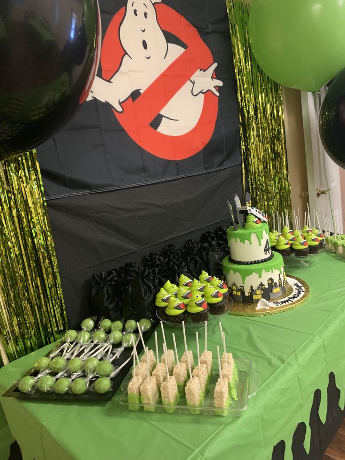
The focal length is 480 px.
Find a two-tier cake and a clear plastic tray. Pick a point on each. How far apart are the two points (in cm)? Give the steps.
Two-tier cake: pixel (252, 260), depth: about 157.5 cm
Clear plastic tray: pixel (208, 407), depth: about 111.3 cm
Gap across the image: about 35.9 cm
Depth gap = 157.5 - 111.3 = 46.2 cm
Straight-line distance = sqrt(gap across the image^2 + depth gap^2) = sqrt(35.9^2 + 46.2^2) = 58.5 cm
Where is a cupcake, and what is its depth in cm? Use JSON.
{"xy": [214, 300], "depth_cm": 143.4}
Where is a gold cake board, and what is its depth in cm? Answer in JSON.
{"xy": [274, 309], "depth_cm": 149.4}
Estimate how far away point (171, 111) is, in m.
1.890
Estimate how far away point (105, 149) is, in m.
1.689
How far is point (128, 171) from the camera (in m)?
1.755
